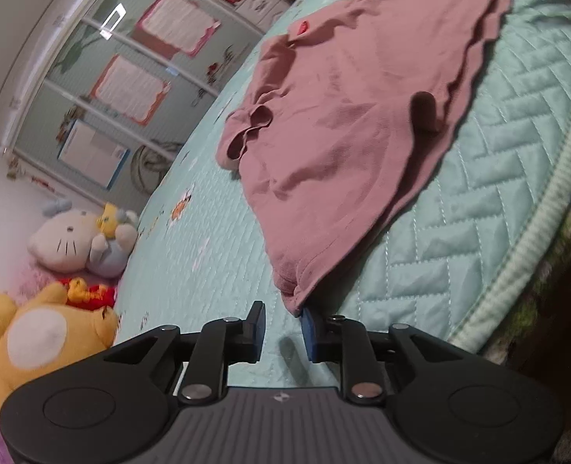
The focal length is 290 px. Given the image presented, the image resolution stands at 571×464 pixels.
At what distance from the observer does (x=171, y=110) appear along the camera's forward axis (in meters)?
2.24

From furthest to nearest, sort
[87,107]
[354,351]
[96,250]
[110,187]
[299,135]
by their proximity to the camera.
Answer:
1. [110,187]
2. [87,107]
3. [96,250]
4. [299,135]
5. [354,351]

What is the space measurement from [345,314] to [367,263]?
0.095 ft

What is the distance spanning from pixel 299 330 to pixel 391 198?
0.09m

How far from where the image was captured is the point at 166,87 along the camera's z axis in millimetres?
2134

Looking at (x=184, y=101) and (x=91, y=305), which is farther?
(x=184, y=101)

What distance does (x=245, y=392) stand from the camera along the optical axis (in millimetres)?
60

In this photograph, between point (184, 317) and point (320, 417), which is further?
point (184, 317)

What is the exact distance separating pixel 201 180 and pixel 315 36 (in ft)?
1.32

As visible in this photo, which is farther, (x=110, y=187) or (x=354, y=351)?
(x=110, y=187)

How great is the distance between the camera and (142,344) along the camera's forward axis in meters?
0.08

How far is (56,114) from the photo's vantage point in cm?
182.6

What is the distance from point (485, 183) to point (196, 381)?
139 mm

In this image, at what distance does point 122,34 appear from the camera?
5.770 ft

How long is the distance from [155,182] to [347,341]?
8.822 ft

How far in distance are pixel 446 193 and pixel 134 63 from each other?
8.836 feet

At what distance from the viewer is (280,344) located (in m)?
0.17

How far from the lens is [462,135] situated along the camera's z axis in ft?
0.42

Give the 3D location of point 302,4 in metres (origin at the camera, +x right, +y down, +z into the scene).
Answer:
(0.085, -1.079, 1.050)

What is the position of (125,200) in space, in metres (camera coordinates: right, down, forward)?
(-1.495, -0.304, 2.393)

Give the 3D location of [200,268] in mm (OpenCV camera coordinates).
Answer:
(-109, 46, 356)

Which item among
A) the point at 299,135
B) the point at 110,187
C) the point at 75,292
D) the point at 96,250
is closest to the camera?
the point at 299,135

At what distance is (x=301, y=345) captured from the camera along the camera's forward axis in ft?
0.51
